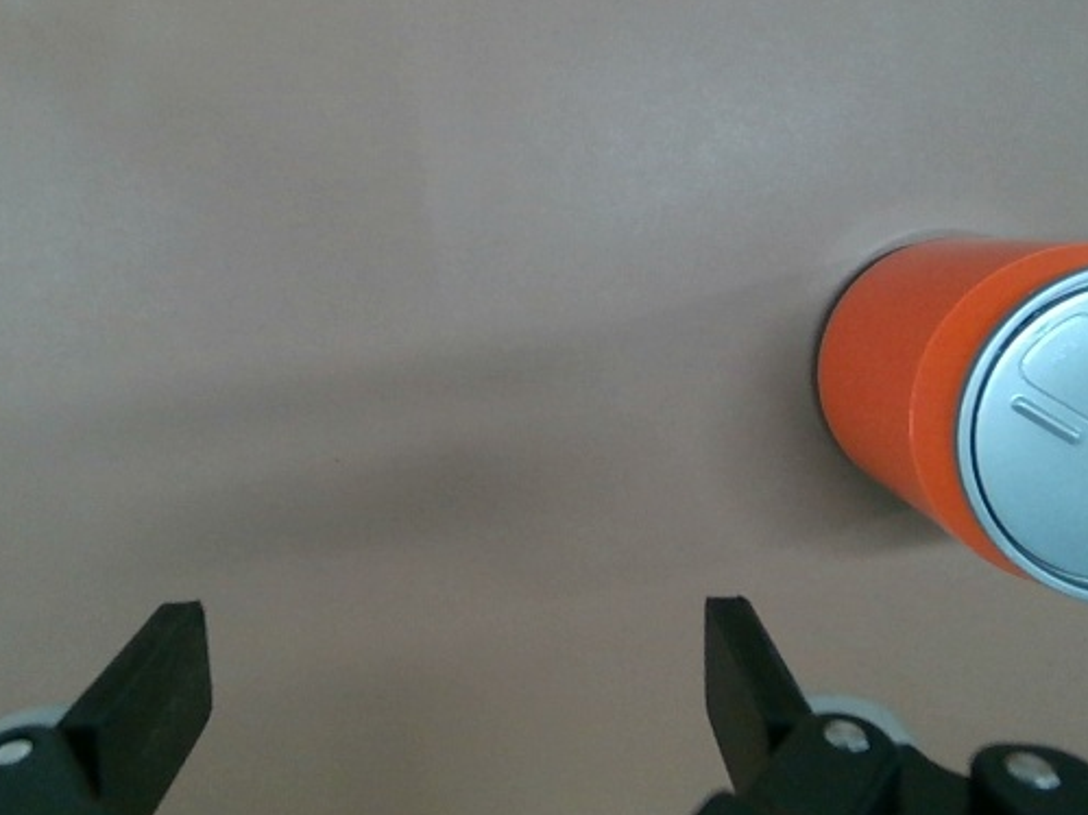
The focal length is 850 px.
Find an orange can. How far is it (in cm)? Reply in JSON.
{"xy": [1014, 382], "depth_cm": 39.6}
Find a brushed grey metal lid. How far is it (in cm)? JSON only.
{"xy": [1082, 419], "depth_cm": 39.6}
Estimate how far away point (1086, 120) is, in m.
0.569
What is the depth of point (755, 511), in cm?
61.3
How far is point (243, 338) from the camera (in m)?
0.629
